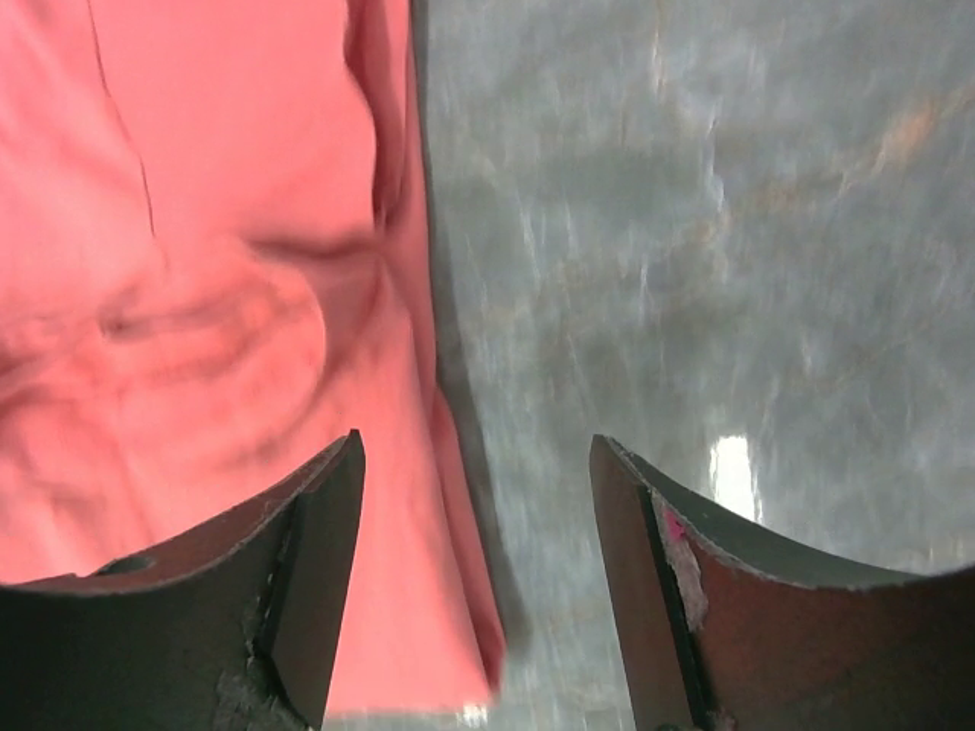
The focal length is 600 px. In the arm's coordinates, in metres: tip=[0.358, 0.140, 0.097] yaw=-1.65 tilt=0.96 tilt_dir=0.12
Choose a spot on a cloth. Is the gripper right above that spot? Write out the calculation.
Cloth: at (215, 274)
Spot straight below the gripper: (539, 434)
Offset right in the image ≈ -0.131 m
Offset up in the image ≈ 0.067 m
Image right, in the arm's axes = (cos(yaw), sin(yaw)) = (cos(-1.65), sin(-1.65)) = (-0.079, -0.997)
Image up, in the arm's axes = (-sin(yaw), cos(yaw)) = (0.997, -0.079)
Move = offset right × image right + offset up × image up = -0.131 × (-0.079, -0.997) + 0.067 × (0.997, -0.079) = (0.077, 0.125) m
Goal = tip + move = (0.358, 0.140) + (0.077, 0.125) = (0.435, 0.265) m
Length of the move = √(0.077² + 0.125²) = 0.147 m
Lined up (within 0.02 m)? 0.147 ≥ 0.02, so no
